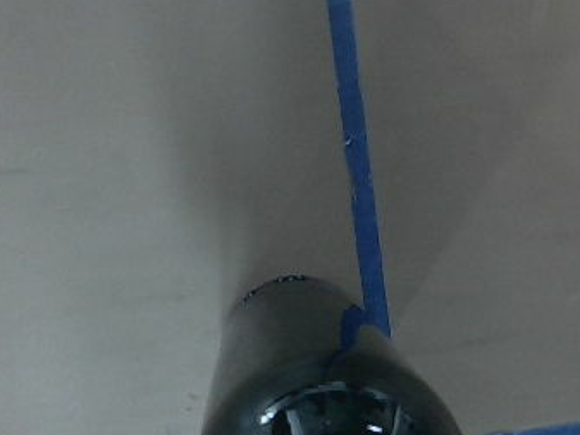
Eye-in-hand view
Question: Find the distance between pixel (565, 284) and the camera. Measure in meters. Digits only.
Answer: 0.353

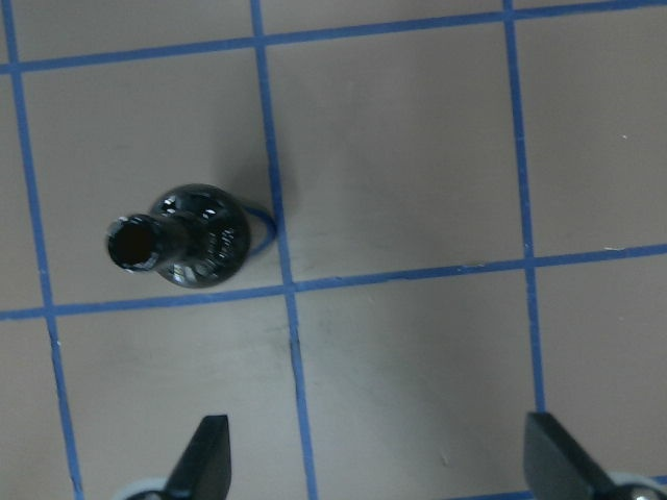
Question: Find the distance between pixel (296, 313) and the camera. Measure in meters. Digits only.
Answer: 0.483

